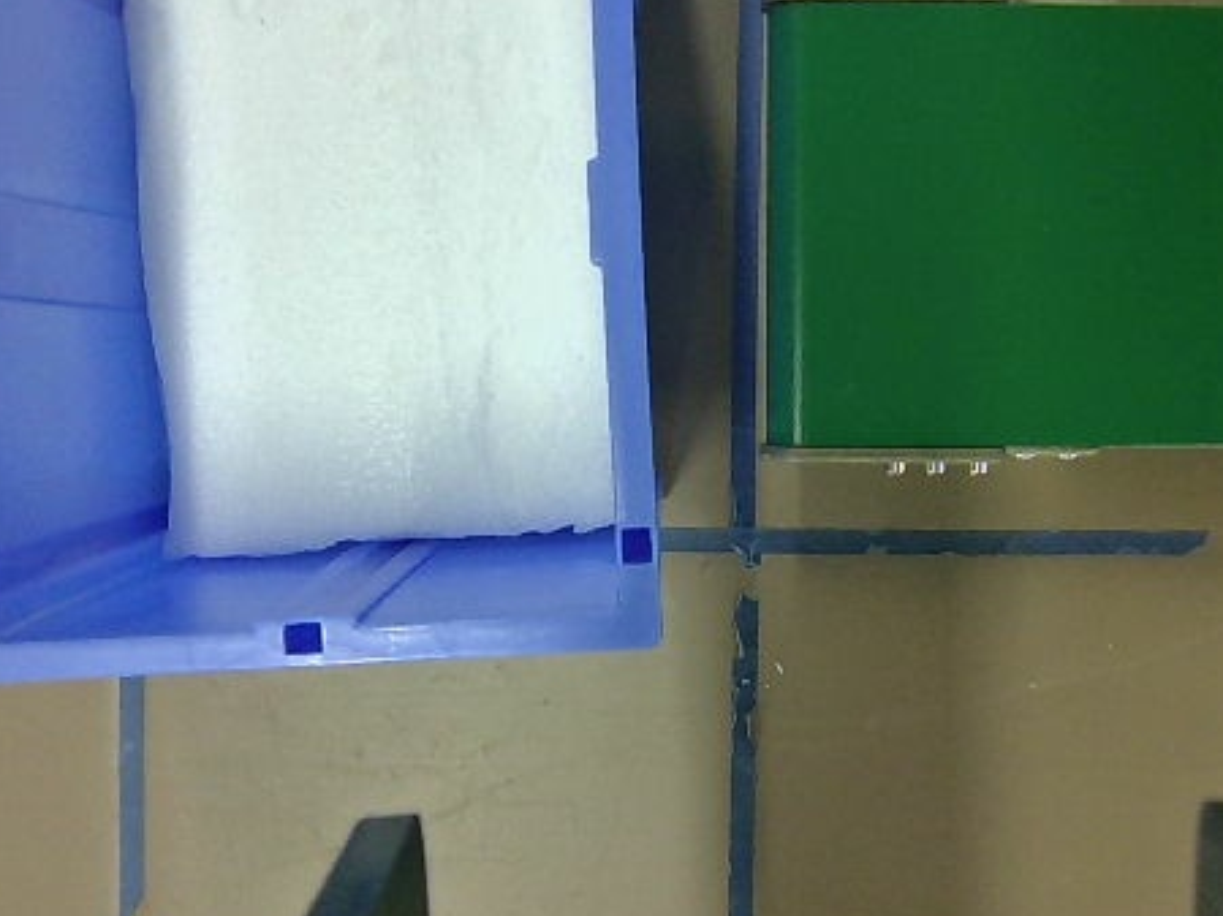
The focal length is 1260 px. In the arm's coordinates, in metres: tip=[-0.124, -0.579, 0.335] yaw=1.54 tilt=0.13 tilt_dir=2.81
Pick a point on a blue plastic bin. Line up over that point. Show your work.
Blue plastic bin: at (52, 463)
Going straight down, the gripper lands at: (709, 547)
Error right in the image ≈ -0.208 m
Error up in the image ≈ 0.043 m
Image right, in the arm's axes = (cos(yaw), sin(yaw)) = (cos(1.54), sin(1.54)) = (0.031, 1.000)
Image up, in the arm's axes = (-sin(yaw), cos(yaw)) = (-1.000, 0.031)
Move = error right · image right + error up · image up = -0.208 · (0.031, 1.000) + 0.043 · (-1.000, 0.031) = (-0.049, -0.207) m
Goal = tip + move = (-0.124, -0.579) + (-0.049, -0.207) = (-0.173, -0.786) m
Distance to move = √((-0.049)² + (-0.207)²) = 0.213 m
Lined up before the move (within 0.02 m)? 0.213 ≥ 0.02, so no
